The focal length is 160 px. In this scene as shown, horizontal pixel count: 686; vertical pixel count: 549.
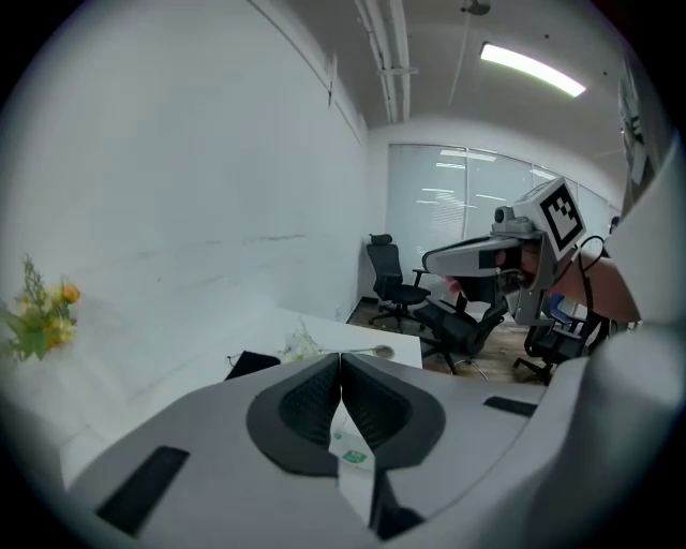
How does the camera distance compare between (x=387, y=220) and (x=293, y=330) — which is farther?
(x=387, y=220)

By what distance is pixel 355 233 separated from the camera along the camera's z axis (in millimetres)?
1697

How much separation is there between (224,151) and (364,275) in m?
2.06

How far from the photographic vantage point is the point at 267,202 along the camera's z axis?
0.55 m

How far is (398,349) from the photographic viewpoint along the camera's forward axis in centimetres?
44.7

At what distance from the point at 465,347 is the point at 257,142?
1.52 meters

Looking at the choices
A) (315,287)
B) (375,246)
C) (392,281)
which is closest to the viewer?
(315,287)

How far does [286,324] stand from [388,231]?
6.074 ft

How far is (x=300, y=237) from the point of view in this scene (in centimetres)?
79.4

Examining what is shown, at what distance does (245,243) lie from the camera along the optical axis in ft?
1.62

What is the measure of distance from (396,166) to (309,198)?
64.96 inches

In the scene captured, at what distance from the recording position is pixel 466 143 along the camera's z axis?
1395 millimetres

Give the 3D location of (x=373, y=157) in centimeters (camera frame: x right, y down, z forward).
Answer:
(43.0, -154.2, 184.4)

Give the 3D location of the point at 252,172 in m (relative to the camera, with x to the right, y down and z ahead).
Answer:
(-0.301, -0.346, 0.457)

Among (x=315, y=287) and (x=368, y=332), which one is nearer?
(x=368, y=332)

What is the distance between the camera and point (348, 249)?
1.55 meters

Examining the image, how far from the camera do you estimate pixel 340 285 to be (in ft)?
4.81

